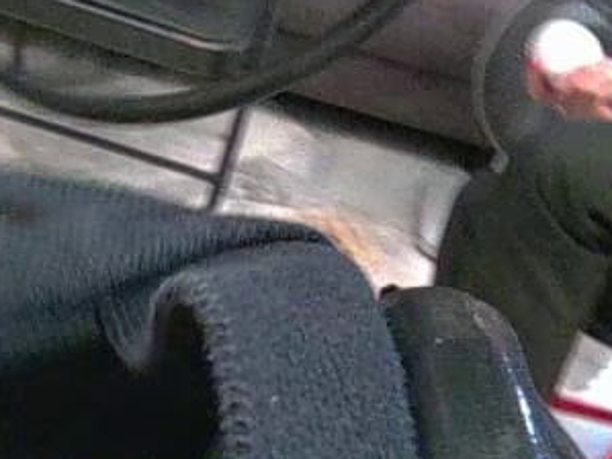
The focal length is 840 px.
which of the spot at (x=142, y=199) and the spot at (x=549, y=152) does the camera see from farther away The spot at (x=549, y=152).
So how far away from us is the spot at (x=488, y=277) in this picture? Approximately 792 mm.
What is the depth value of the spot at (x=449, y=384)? Approximately 62 mm.
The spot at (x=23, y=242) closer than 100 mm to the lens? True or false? True.
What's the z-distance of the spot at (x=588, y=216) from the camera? Approximately 713 mm.
